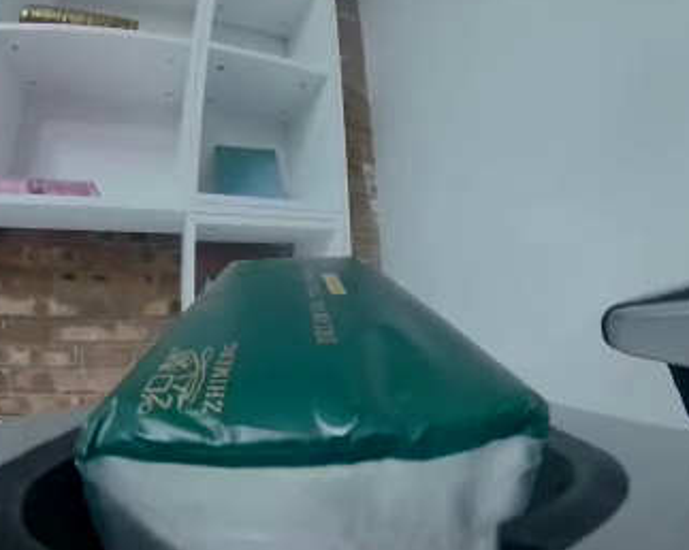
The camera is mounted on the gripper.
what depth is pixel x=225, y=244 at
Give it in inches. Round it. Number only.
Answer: 31
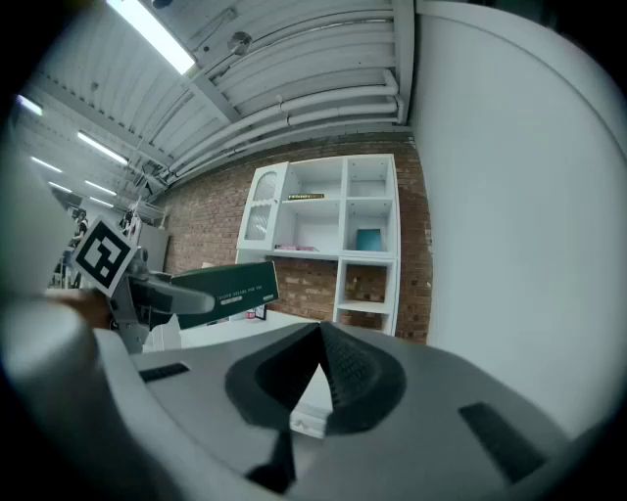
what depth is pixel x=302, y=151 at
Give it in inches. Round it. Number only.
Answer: 55
